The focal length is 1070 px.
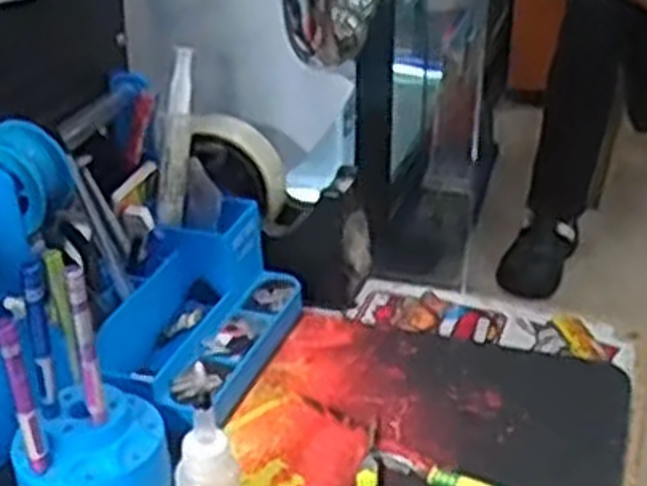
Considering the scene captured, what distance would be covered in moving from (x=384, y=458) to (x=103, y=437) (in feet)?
0.504

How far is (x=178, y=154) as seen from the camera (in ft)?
2.235

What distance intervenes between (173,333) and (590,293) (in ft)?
5.393

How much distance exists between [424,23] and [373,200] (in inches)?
19.01

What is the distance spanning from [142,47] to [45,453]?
379 millimetres

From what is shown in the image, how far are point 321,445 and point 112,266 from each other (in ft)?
0.518

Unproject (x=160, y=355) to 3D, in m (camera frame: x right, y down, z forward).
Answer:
(-0.098, 0.067, 0.640)

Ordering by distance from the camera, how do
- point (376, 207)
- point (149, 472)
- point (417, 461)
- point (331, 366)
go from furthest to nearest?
point (376, 207), point (331, 366), point (417, 461), point (149, 472)

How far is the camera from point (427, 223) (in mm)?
2025

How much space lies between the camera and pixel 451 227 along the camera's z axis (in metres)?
2.106

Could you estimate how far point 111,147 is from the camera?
687 mm

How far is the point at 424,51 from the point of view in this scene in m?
2.237

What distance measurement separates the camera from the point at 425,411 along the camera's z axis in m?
0.612

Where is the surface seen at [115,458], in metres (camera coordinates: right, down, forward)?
(-0.101, 0.104, 0.515)

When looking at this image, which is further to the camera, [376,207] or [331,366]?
[376,207]

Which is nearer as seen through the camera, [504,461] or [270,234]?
[504,461]

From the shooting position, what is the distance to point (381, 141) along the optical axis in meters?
1.868

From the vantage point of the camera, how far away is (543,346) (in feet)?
2.218

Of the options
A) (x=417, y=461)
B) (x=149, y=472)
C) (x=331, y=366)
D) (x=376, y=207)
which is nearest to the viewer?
(x=149, y=472)

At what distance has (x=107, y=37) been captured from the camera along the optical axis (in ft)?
2.202

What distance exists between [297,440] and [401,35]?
5.892ft

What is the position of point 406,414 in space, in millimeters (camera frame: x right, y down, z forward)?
(48, 98, 609)

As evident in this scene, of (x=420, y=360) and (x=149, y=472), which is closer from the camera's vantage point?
(x=149, y=472)
